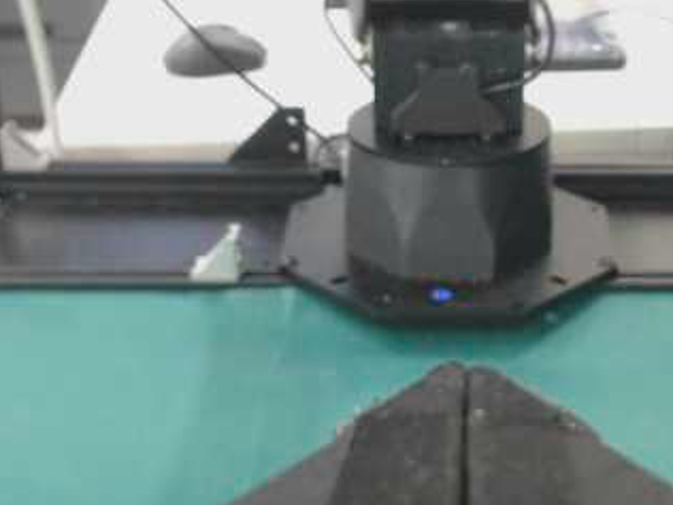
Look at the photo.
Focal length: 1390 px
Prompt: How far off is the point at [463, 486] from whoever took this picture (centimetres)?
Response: 13.2

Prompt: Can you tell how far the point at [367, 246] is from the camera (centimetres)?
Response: 82.4

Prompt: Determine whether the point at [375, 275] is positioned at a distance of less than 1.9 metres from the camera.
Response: yes

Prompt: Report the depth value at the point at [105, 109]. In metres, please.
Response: 1.148

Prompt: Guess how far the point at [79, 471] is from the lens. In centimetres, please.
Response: 67.3

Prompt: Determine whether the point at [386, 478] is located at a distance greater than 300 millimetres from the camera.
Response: no

